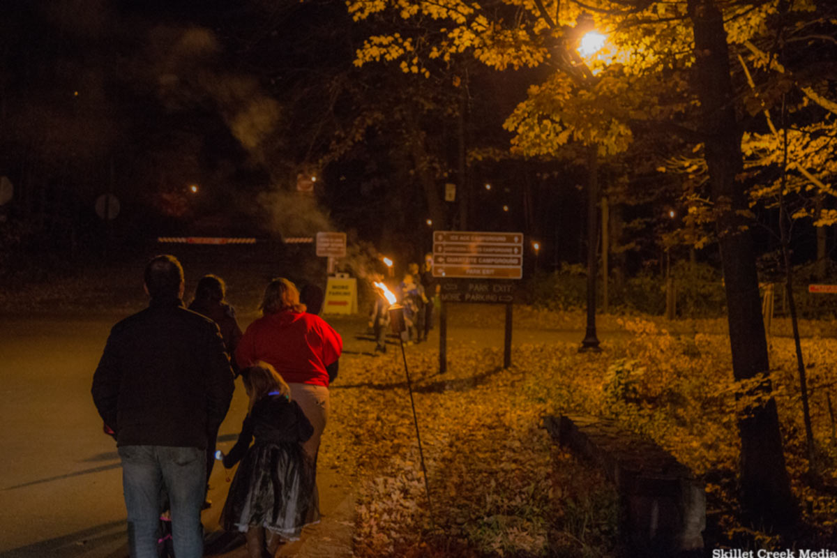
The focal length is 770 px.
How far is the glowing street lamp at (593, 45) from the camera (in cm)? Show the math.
Edges: (596, 31), (584, 57)
Real span ≈ 32.7 cm
Span in the image = sqrt((596 - 584)^2 + (57 - 31)^2) = 29 px
Depth = focal length * real span / span in the image = 770 * 32.7 / 29 = 868.2 cm
